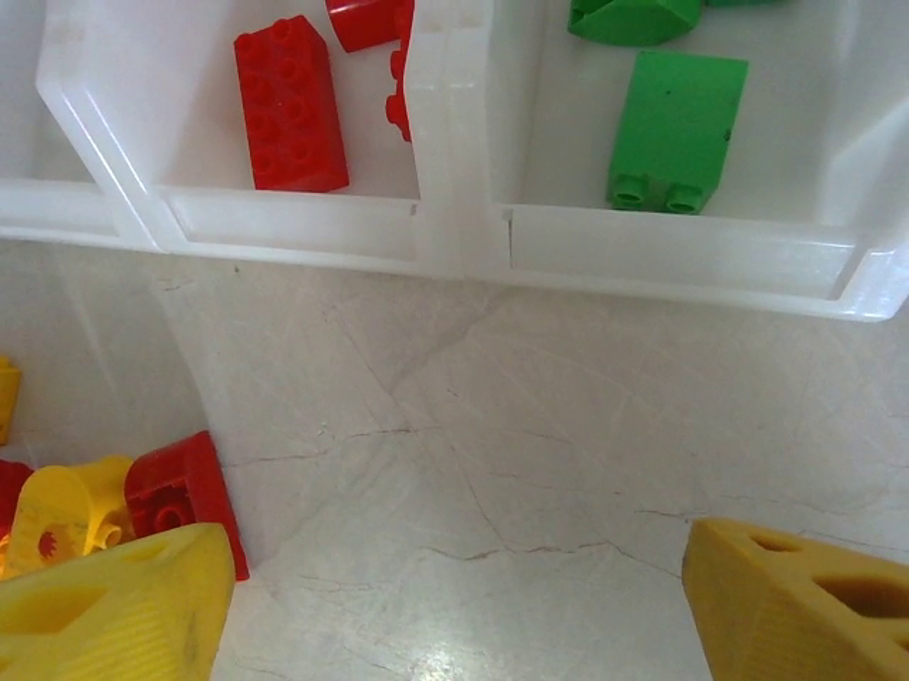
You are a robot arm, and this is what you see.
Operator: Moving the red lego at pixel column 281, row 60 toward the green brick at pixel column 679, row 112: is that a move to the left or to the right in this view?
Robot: right
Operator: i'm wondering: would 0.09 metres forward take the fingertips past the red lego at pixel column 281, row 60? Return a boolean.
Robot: false
